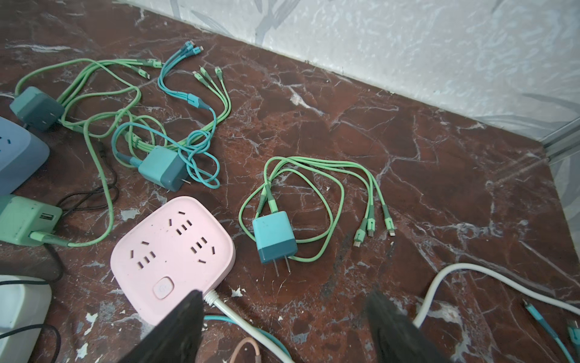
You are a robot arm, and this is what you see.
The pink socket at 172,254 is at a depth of eight inches.
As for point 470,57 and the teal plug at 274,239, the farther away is point 470,57.
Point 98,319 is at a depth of eight inches.
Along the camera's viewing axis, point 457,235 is eleven inches out.
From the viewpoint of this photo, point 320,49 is sixteen inches away.
